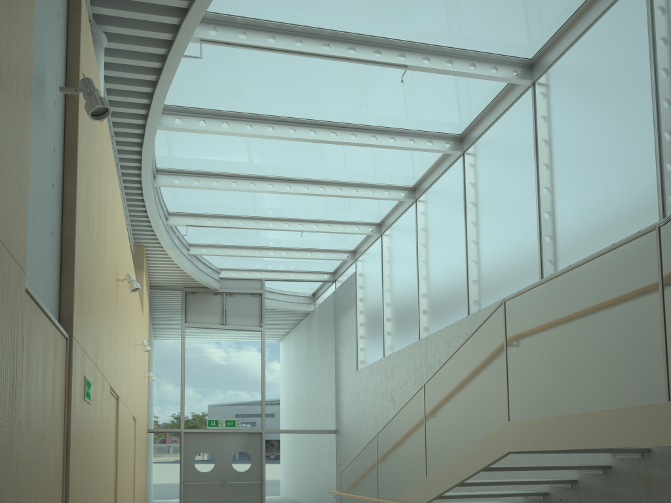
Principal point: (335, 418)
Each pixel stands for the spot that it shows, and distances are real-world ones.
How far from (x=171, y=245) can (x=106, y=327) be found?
22.6 feet

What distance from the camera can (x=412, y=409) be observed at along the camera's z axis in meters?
6.33

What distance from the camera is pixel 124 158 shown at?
751 centimetres

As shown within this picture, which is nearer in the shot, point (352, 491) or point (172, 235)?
point (352, 491)

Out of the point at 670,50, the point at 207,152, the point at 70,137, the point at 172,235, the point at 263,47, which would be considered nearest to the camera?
the point at 70,137

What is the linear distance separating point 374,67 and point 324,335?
8.40 metres

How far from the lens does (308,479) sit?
14.3 m

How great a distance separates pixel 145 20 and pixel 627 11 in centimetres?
460

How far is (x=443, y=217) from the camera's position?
9.05m

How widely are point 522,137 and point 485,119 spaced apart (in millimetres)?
1049

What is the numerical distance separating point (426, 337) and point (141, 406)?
5.29m

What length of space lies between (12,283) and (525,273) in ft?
20.5

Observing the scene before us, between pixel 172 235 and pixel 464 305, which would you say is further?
pixel 172 235

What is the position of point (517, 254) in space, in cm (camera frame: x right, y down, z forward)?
(232, -208, 708)

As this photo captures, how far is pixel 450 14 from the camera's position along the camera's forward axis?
586 centimetres

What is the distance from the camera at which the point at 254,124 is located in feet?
24.7

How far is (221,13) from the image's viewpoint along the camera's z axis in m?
5.62

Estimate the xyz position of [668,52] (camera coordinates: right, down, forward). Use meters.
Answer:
(2.96, -3.26, 4.95)

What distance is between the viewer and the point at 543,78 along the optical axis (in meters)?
6.63

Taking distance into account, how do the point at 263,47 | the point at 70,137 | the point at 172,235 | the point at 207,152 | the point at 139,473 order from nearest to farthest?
the point at 70,137 < the point at 263,47 < the point at 207,152 < the point at 139,473 < the point at 172,235

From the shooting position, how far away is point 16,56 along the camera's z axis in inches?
74.5

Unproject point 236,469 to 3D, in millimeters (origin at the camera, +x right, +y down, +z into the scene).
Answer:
(-2476, 1278, 13887)

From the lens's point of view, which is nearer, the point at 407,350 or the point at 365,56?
the point at 365,56
